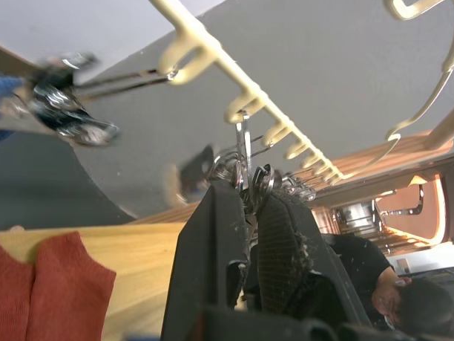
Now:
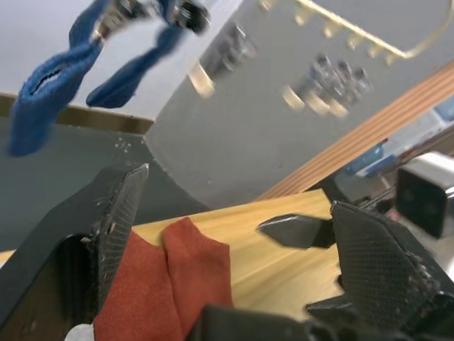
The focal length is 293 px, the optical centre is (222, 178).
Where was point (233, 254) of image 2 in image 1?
[118, 282]
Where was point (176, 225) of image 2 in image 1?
[58, 239]
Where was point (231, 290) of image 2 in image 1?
[103, 324]
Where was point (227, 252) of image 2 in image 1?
[111, 281]
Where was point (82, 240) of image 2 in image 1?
on the gripper
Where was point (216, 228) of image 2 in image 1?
[108, 247]
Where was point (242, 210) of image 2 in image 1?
[142, 231]
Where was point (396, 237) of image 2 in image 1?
on the gripper
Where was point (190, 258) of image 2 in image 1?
[64, 283]
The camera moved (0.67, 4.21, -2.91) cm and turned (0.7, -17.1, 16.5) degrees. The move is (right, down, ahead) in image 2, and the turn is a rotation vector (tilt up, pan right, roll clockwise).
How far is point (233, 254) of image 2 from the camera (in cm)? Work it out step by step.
In image 1: (118, 282)
Lens distortion: small
Without the rotation = (118, 282) rotated by (-0.7, 17.1, -16.5) degrees = (240, 294)
Disparity in y = 294 - 254 = 40 px
Pixels from centre = 294 - 178 = 116 px
Depth = (focal length · move down - pixels from centre · move ahead) / disparity = (293 · 4.21 - 116 · (-2.91)) / 40 = (1233.53 - (-337.56)) / 40 = 1571.09 / 40 = 39.3 cm
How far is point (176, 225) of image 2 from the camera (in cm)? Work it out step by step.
In image 1: (58, 239)
Lens distortion: small
Without the rotation = (58, 239) rotated by (-0.7, 17.1, -16.5) degrees = (179, 265)
Disparity in y = 265 - 225 = 40 px
Pixels from centre = 265 - 178 = 87 px
Depth = (focal length · move down - pixels from centre · move ahead) / disparity = (293 · 4.21 - 87 · (-2.91)) / 40 = (1233.53 - (-253.17)) / 40 = 1486.7 / 40 = 37.2 cm
